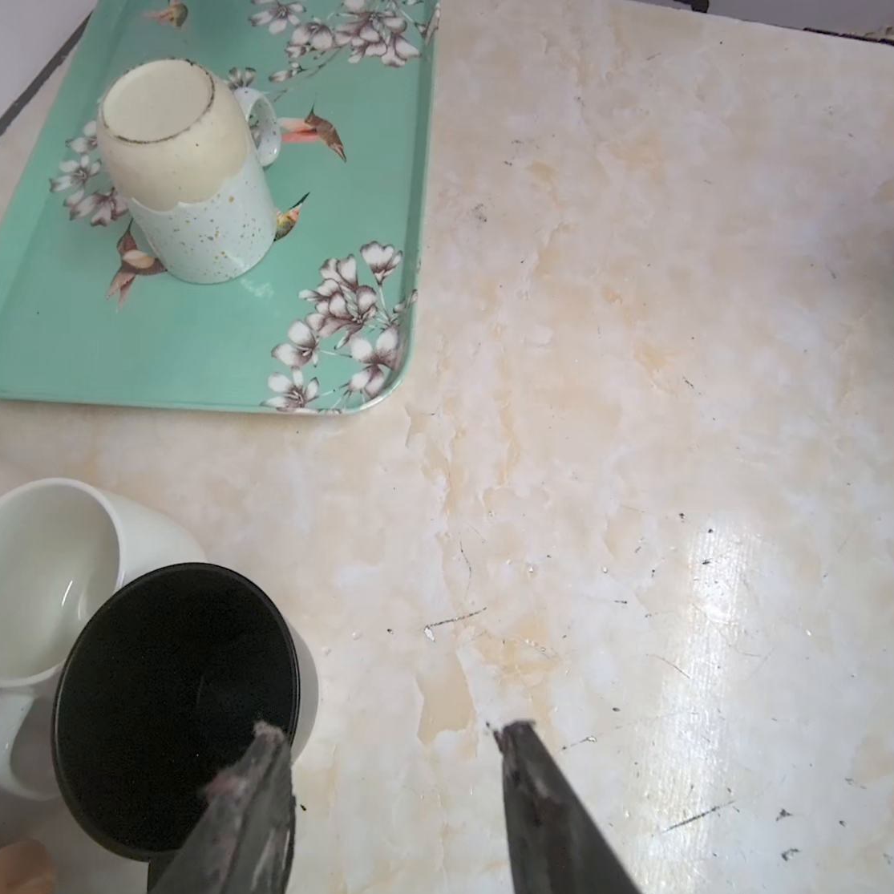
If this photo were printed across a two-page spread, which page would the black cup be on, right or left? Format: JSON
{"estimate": "left"}
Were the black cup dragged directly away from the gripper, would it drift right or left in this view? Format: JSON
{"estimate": "left"}
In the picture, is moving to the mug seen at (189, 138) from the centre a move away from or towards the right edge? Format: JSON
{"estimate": "away from"}
